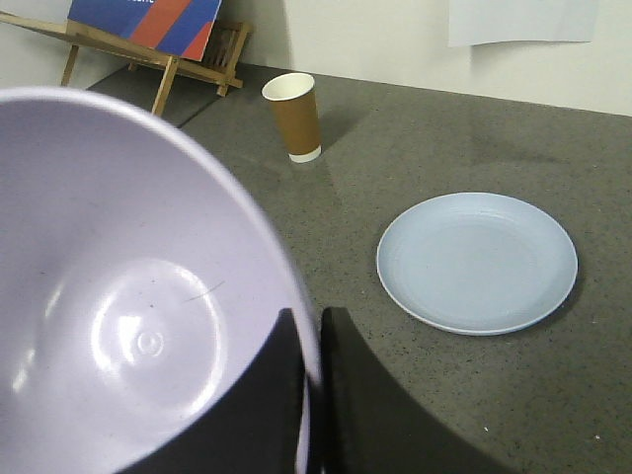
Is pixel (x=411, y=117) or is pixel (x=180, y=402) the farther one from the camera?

pixel (x=411, y=117)

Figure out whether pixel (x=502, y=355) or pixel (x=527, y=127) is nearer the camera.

pixel (x=502, y=355)

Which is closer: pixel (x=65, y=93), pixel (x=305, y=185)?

pixel (x=65, y=93)

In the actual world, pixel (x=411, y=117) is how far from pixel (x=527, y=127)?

~199 mm

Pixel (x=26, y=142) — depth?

~133 mm

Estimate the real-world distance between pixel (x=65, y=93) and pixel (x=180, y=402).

~102 mm

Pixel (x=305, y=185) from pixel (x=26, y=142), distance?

~674 mm

